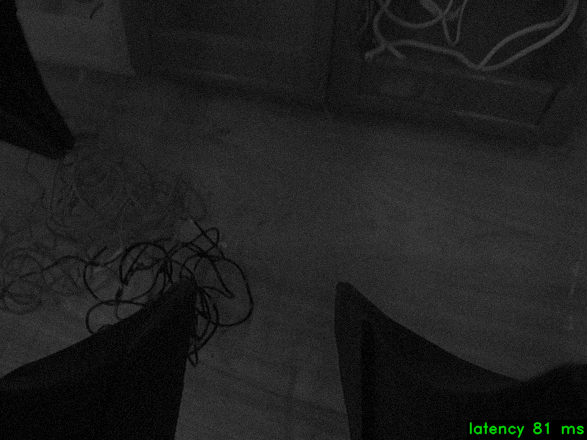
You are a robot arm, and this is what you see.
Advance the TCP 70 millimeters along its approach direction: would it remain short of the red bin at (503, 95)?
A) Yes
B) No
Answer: A)
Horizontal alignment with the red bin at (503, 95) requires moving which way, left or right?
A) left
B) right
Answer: B)
